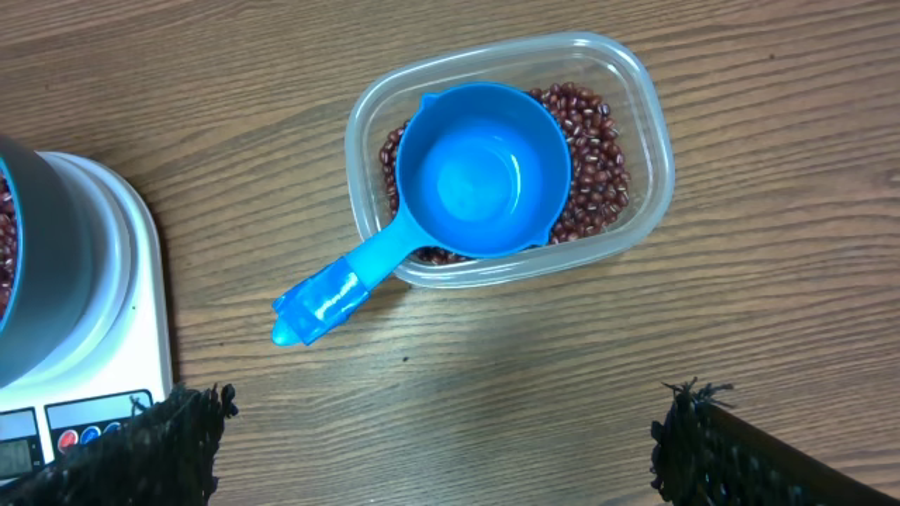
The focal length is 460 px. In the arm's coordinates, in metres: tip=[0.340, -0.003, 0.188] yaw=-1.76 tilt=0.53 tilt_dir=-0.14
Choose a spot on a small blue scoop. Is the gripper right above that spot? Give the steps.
Small blue scoop: pixel (483, 152)
Going straight down, the gripper lands at: (456, 338)
Offset right in the image ≈ 0.016 m
Offset up in the image ≈ 0.109 m
Image right, in the arm's axes = (cos(yaw), sin(yaw)) = (cos(-1.76), sin(-1.76)) = (-0.188, -0.982)
Image up, in the arm's axes = (-sin(yaw), cos(yaw)) = (0.982, -0.188)
Move = offset right × image right + offset up × image up = 0.016 × (-0.188, -0.982) + 0.109 × (0.982, -0.188) = (0.104, -0.036) m
Goal = tip + move = (0.340, -0.003) + (0.104, -0.036) = (0.444, -0.039) m
Distance to move = √(0.104² + (-0.036)²) = 0.110 m
Lined up (within 0.02 m)? 0.110 ≥ 0.02, so no
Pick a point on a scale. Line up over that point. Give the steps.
Scale: pixel (104, 371)
Going straight down, the gripper lands at: (456, 338)
Offset right in the image ≈ -0.216 m
Offset up in the image ≈ -0.022 m
Image right, in the arm's axes = (cos(yaw), sin(yaw)) = (cos(-1.76), sin(-1.76)) = (-0.188, -0.982)
Image up, in the arm's axes = (-sin(yaw), cos(yaw)) = (0.982, -0.188)
Move = offset right × image right + offset up × image up = -0.216 × (-0.188, -0.982) + (-0.022) × (0.982, -0.188) = (0.019, 0.216) m
Goal = tip + move = (0.340, -0.003) + (0.019, 0.216) = (0.359, 0.213) m
Distance to move = √(0.019² + 0.216²) = 0.217 m
Lined up before the move (within 0.02 m)? 0.217 ≥ 0.02, so no
